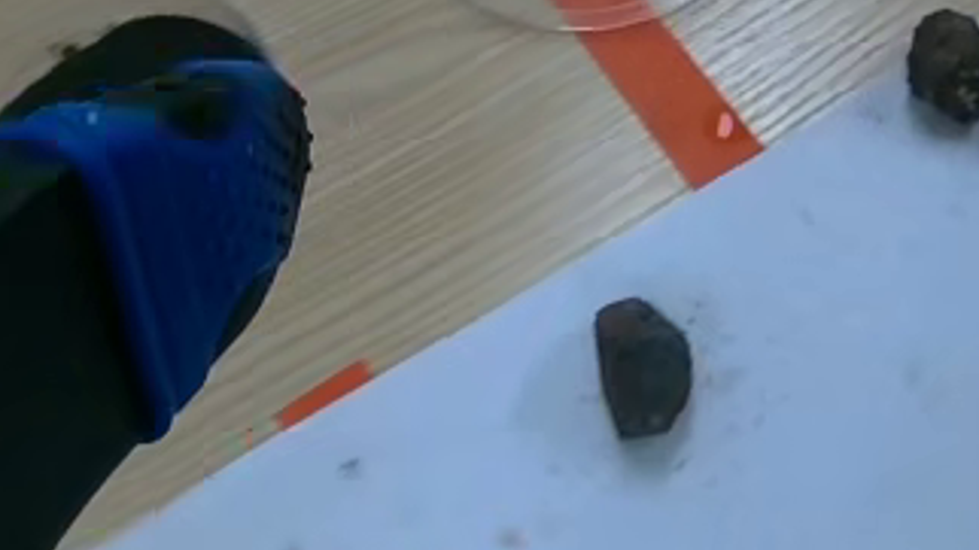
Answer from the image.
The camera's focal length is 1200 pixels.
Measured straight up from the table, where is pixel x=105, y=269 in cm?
Its height is 16.6 cm.
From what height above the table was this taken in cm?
It's 24.4 cm up.
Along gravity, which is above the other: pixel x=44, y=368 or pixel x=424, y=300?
Pixel x=44, y=368 is higher.
